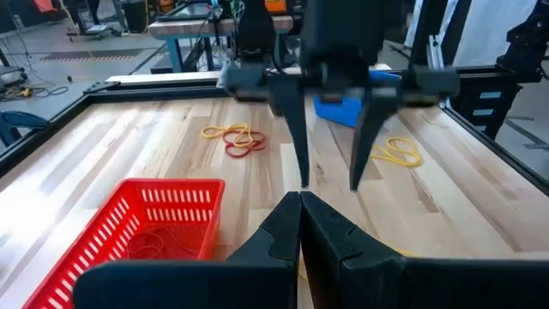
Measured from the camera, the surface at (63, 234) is 30.8 centimetres away.
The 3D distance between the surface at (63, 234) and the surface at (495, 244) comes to 46.1 centimetres.
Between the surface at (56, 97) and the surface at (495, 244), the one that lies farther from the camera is the surface at (56, 97).
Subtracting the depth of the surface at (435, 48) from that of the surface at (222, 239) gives -26.0 centimetres.
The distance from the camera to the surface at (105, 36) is 505.5 centimetres.
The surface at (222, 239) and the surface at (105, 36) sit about 612.2 centimetres from each other.
